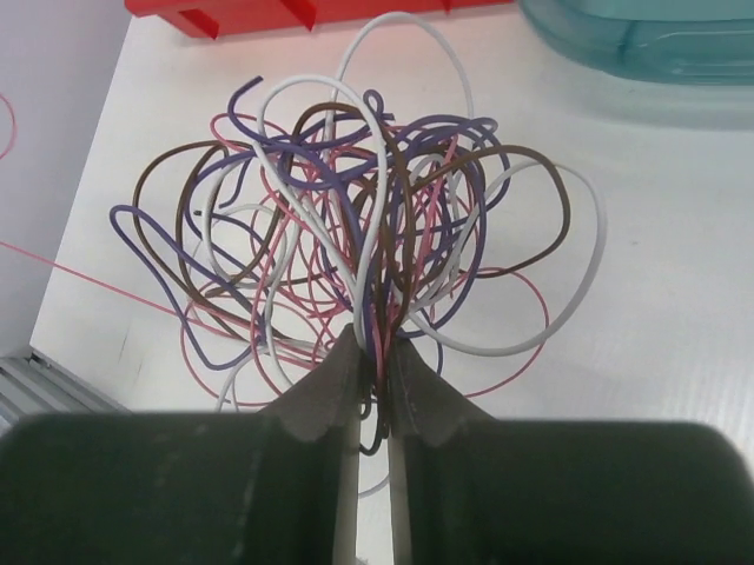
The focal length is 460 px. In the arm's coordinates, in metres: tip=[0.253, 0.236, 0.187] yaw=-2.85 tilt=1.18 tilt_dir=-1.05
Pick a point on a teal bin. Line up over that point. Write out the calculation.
Teal bin: pixel (687, 41)
Spot straight below the gripper: (507, 369)
Gap right in the picture ≈ 0.113 m
Gap up in the picture ≈ 0.141 m
Picture right, in the arm's axes = (cos(yaw), sin(yaw)) = (cos(-2.85), sin(-2.85)) = (-0.958, -0.287)
Picture up, in the arm's axes = (-sin(yaw), cos(yaw)) = (0.287, -0.958)
Move = gap right × picture right + gap up × picture up = 0.113 × (-0.958, -0.287) + 0.141 × (0.287, -0.958) = (-0.068, -0.168) m
Goal = tip + move = (0.253, 0.236) + (-0.068, -0.168) = (0.185, 0.068) m
Length of the move = √((-0.068)² + (-0.168)²) = 0.181 m
Lined up to begin with (within 0.02 m)? 0.181 ≥ 0.02, so no
